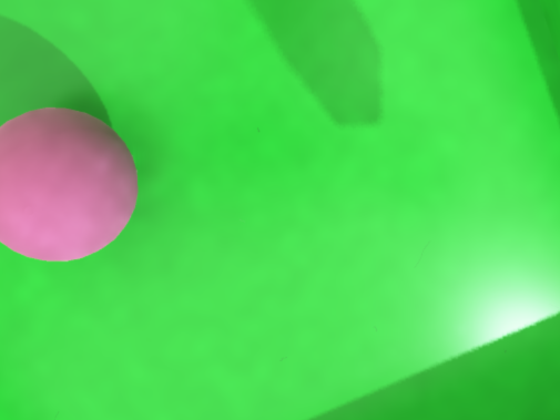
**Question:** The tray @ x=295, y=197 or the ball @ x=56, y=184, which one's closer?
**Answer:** ball

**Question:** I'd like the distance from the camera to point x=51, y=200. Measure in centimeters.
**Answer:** 10.3

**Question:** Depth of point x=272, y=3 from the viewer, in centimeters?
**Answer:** 12.1

